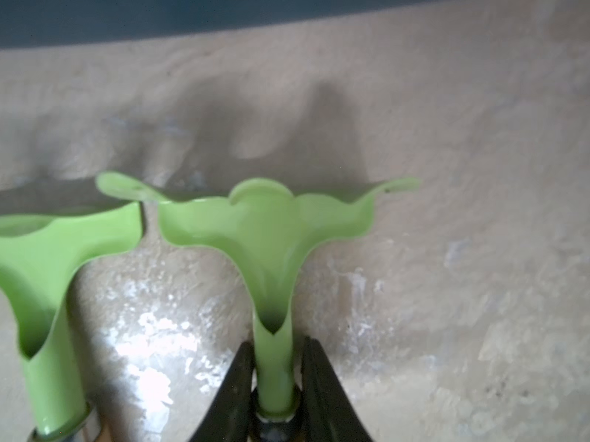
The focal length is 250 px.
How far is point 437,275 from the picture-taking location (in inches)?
3.91

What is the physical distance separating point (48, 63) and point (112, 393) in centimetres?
11.3

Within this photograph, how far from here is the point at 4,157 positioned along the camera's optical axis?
0.251ft

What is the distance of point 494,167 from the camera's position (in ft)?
0.31

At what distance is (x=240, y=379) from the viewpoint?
0.07 metres

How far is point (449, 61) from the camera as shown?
0.09m

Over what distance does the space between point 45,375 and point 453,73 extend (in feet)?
0.54

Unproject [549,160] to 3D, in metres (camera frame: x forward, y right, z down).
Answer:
(0.096, 0.092, -0.020)

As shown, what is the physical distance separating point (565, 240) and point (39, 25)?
19.6cm

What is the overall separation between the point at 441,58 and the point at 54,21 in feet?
0.41

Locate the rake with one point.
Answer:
(266, 226)

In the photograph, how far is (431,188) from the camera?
93mm

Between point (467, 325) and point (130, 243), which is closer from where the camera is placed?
point (130, 243)

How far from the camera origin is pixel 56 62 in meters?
0.07

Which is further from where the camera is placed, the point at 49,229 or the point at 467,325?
the point at 467,325

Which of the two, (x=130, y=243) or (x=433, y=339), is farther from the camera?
(x=433, y=339)

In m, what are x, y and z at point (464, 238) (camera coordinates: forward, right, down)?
(0.098, 0.063, 0.006)

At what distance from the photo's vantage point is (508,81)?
89mm
